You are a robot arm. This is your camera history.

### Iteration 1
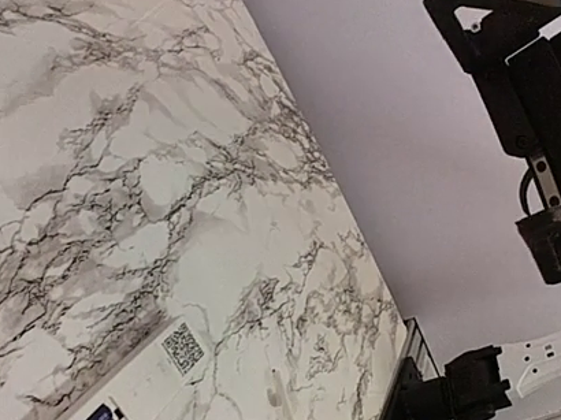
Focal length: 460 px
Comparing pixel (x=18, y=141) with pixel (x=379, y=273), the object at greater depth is pixel (x=379, y=273).
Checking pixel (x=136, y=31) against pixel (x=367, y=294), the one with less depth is pixel (x=136, y=31).
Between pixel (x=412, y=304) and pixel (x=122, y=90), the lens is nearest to pixel (x=122, y=90).

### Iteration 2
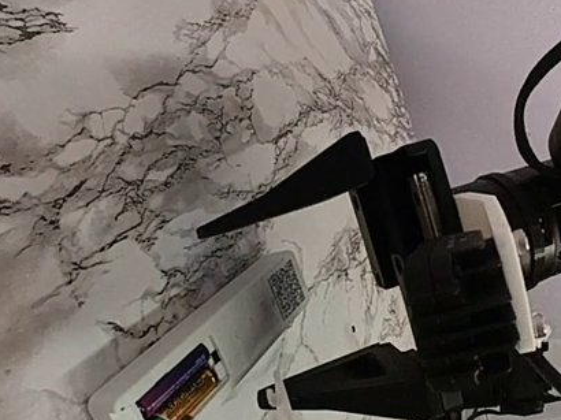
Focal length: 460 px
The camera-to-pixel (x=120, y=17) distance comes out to 218mm.
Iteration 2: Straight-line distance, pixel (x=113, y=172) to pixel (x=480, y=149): 609mm.
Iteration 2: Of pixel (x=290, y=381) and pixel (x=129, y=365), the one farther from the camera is pixel (x=290, y=381).
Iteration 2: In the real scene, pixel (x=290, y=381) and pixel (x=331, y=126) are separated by 259mm, point to point.
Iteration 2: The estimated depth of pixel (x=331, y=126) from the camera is 409mm.
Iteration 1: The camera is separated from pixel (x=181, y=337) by 283mm.
